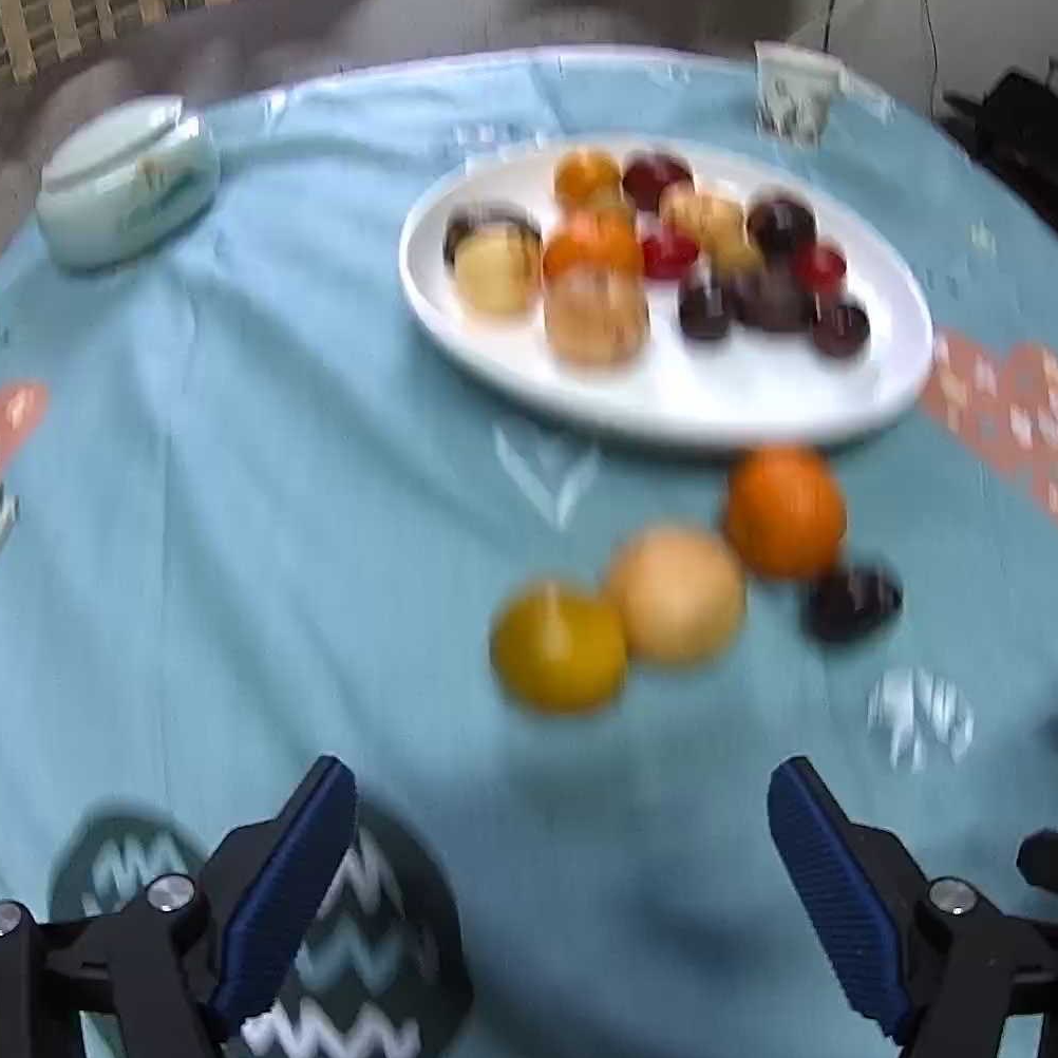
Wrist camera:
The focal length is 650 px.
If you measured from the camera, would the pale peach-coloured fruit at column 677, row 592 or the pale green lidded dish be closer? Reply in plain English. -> The pale peach-coloured fruit is closer to the camera.
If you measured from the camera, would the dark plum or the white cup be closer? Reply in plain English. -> The dark plum is closer to the camera.
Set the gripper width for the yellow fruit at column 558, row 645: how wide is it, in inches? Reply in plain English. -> Around 1.5 inches, I'd say.
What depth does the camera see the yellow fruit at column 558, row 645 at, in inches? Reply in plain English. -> About 6.9 inches from the camera.
